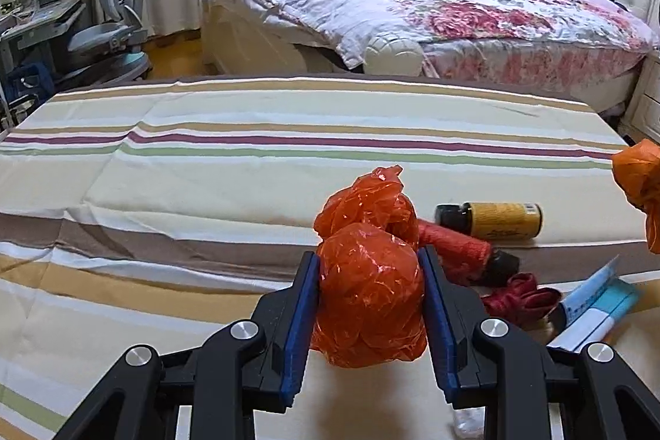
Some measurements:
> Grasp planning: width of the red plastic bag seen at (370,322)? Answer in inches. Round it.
1 in
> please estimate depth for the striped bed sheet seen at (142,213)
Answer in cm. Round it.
22 cm
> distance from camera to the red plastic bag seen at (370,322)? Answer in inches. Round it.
4 in
